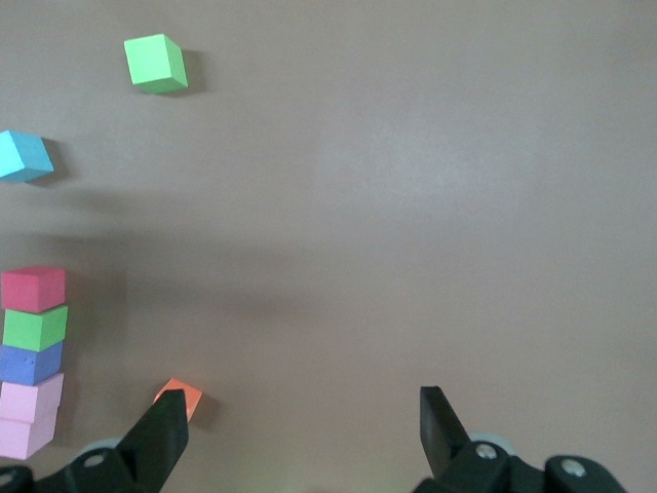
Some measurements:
Distance from the purple block near 24,367 to the green block near 156,64? -> around 51.9 cm
the green block near 156,64 how wide -> around 7.8 cm
